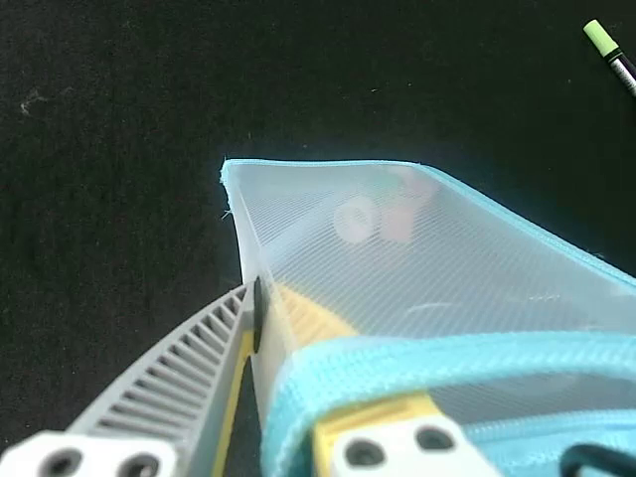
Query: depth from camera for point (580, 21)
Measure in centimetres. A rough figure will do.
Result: 34 centimetres
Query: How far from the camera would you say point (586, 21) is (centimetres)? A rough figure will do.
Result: 34 centimetres
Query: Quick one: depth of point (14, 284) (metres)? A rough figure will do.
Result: 0.30 metres
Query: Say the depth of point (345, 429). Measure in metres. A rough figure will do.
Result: 0.08 metres
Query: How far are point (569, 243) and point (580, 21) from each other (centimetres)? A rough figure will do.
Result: 17 centimetres
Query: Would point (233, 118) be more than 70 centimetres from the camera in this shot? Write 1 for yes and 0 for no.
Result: 0
